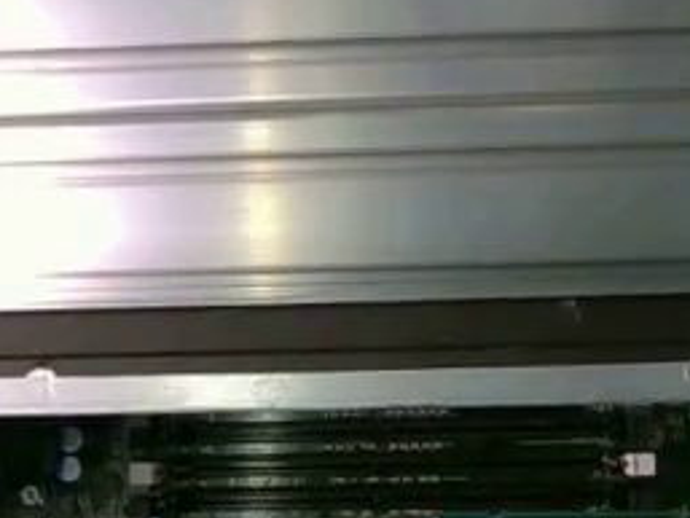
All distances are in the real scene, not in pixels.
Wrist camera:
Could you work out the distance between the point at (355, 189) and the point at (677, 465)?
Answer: distance from the point at (355, 189) to the point at (677, 465) is roughly 14.0 centimetres
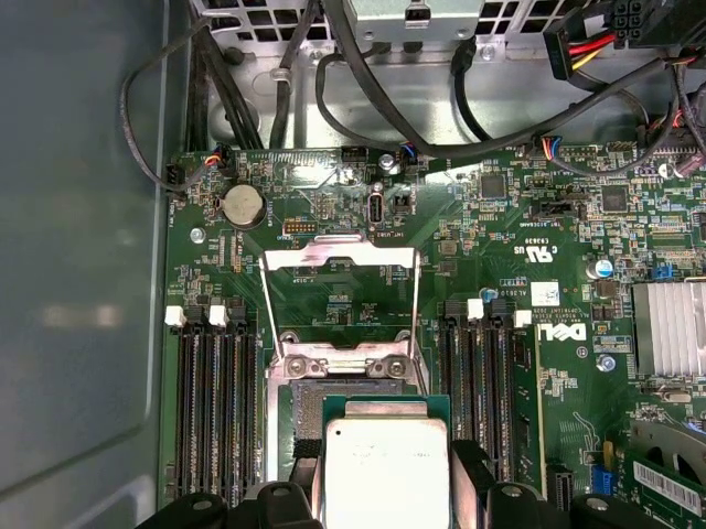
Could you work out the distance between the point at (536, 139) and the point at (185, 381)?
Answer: distance from the point at (536, 139) to the point at (185, 381) is roughly 20.1 centimetres
